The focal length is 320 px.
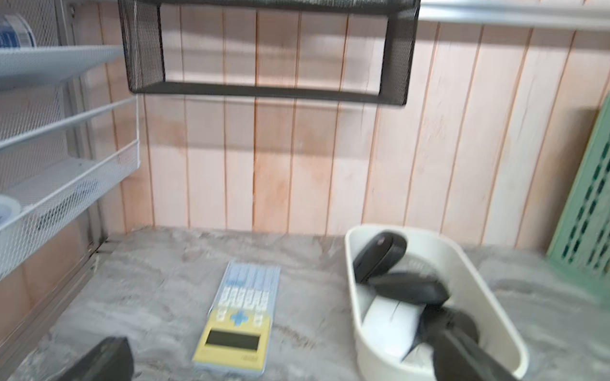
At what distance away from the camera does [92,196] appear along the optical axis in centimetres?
38.2

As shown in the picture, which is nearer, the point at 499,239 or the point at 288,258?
the point at 288,258

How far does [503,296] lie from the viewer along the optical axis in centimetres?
50.1

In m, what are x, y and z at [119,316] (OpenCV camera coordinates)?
(-0.237, 0.148, 0.409)

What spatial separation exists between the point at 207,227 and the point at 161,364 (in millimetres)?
270

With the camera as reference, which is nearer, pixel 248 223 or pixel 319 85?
pixel 319 85

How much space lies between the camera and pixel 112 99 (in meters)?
0.50

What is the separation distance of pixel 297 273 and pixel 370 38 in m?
0.35

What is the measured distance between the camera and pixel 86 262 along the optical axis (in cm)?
52.0

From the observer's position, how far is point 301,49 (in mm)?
482

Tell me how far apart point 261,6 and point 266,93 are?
4.02 inches

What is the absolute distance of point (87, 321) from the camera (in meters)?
0.40

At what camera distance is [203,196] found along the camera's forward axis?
58.3 cm

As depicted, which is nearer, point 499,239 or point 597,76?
point 597,76

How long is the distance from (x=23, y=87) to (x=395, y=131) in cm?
53.9

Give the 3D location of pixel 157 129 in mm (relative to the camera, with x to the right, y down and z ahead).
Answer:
(-255, -100, 534)

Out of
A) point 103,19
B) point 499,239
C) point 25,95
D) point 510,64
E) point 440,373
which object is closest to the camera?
point 440,373

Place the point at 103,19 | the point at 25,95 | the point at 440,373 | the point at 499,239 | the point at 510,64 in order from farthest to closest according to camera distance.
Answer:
1. the point at 499,239
2. the point at 510,64
3. the point at 103,19
4. the point at 25,95
5. the point at 440,373

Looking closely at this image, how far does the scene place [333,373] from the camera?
1.229 feet

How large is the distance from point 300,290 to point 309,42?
1.132 feet

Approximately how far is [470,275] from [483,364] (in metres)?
0.41

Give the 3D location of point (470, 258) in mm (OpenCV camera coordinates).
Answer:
(277, 105, 580)

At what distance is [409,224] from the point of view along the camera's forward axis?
2.023 feet
